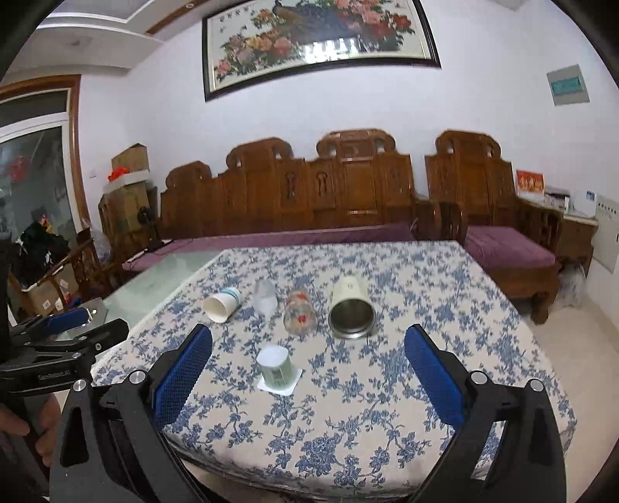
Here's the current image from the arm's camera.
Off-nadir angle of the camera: 69°
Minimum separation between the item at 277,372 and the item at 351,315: 11 cm
